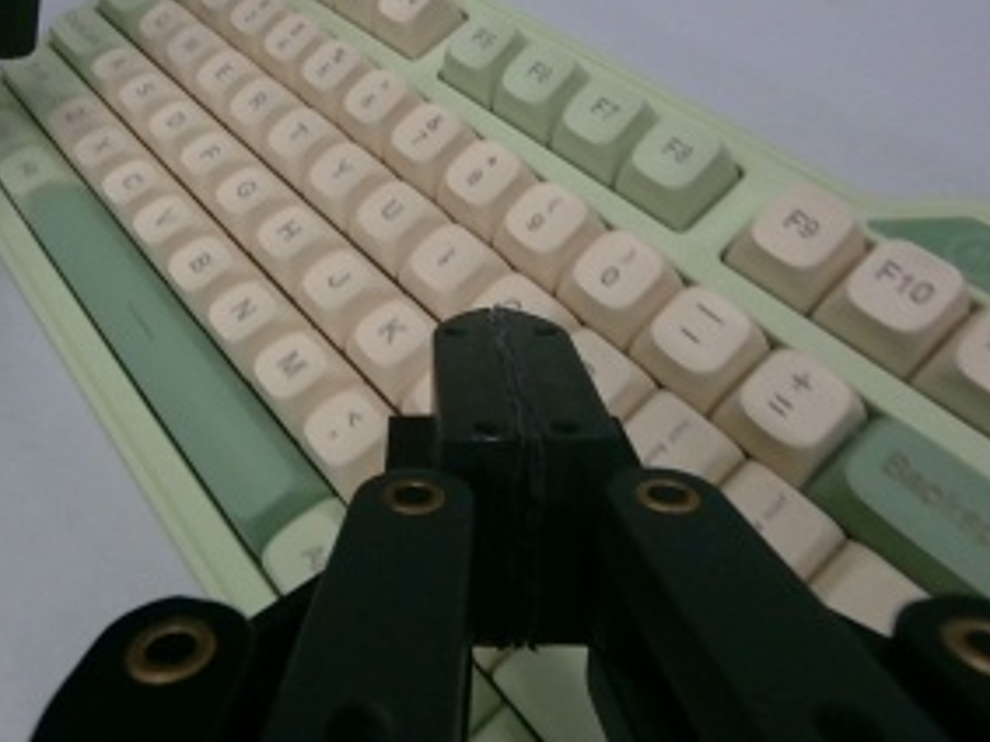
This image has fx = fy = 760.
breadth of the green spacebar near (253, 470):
0.7 inches
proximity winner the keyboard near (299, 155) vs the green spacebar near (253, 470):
the green spacebar
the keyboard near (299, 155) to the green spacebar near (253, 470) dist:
3.1 inches
